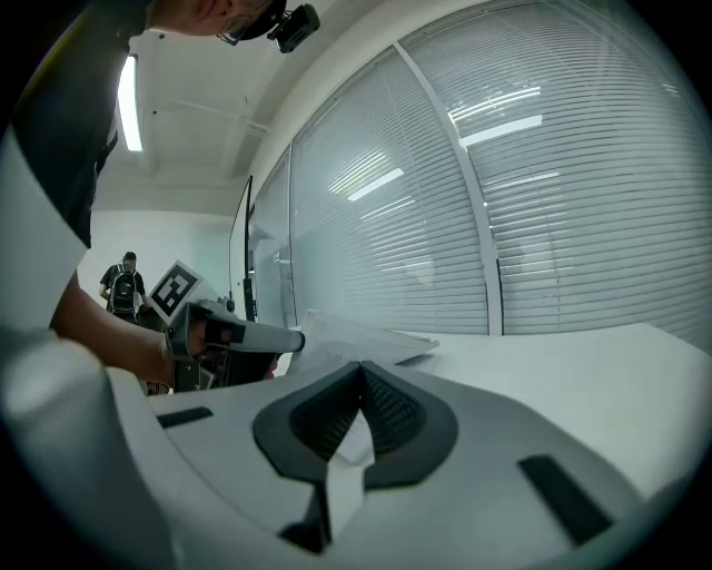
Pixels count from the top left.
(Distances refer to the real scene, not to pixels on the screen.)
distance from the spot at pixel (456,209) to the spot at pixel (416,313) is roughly 13.4 inches
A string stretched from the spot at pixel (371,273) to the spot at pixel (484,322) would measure 16.4 inches.
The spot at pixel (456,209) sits 16.6 inches from the camera.
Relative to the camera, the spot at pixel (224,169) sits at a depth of 80.2 inches.
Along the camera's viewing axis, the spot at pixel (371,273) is 25.5 inches out.
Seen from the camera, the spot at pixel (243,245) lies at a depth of 29.3 inches.
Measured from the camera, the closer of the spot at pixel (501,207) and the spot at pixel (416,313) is the spot at pixel (501,207).
